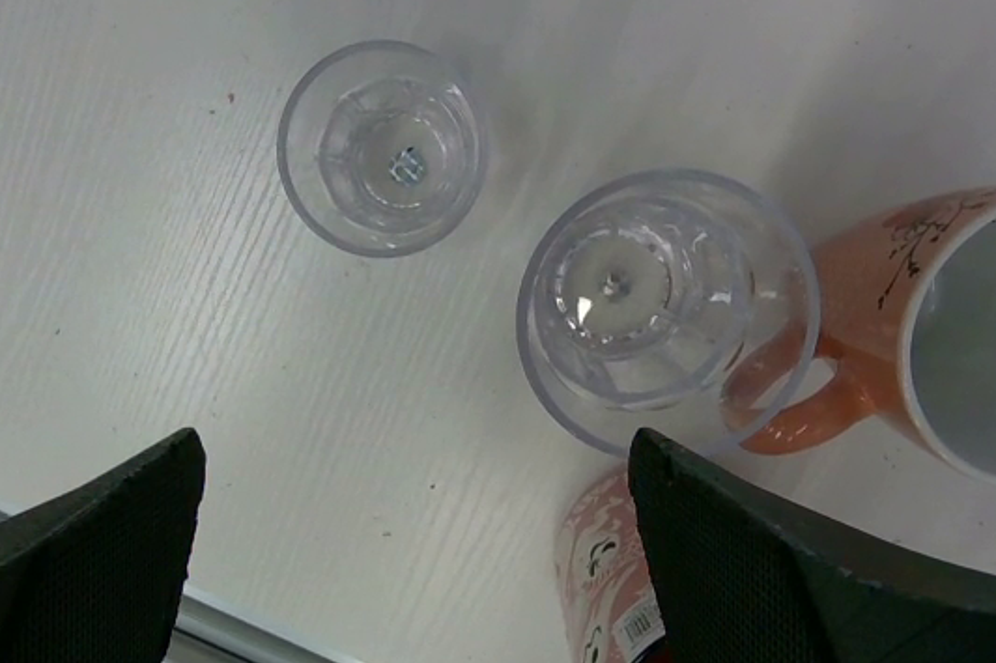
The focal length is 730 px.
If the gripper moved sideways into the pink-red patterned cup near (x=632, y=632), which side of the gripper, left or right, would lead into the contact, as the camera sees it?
right
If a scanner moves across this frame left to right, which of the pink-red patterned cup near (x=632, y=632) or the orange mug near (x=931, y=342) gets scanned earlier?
the pink-red patterned cup
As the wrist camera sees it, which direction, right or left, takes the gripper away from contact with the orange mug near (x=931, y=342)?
left
